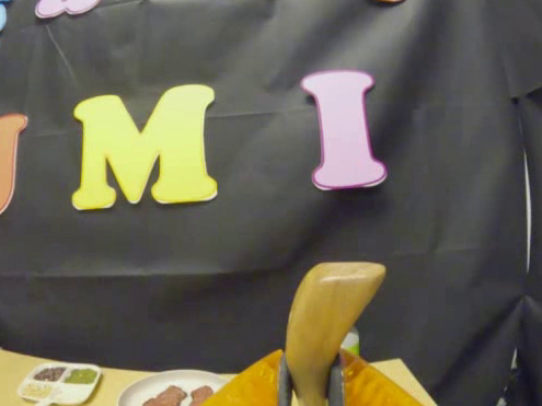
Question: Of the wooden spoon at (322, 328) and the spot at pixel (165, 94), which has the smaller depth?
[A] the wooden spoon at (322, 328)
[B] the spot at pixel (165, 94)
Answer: A

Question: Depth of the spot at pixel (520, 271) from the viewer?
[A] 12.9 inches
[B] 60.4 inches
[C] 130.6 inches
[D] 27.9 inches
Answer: D

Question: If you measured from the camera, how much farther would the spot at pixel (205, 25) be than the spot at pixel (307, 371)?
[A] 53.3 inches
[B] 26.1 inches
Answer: B

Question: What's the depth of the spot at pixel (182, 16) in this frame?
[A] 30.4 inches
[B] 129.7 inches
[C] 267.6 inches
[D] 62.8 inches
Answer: A

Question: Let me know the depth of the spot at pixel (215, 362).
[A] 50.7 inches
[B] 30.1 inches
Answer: B

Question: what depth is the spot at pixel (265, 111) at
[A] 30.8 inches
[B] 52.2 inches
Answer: A

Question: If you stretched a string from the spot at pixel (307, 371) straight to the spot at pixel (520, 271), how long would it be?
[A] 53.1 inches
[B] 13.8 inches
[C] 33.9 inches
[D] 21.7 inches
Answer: C

